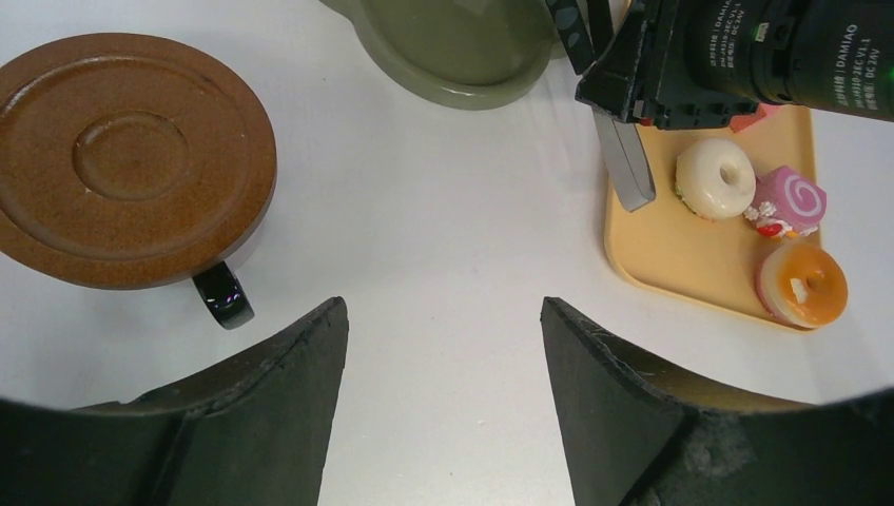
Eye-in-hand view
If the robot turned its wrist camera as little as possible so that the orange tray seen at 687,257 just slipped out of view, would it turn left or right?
left

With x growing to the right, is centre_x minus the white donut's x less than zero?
yes

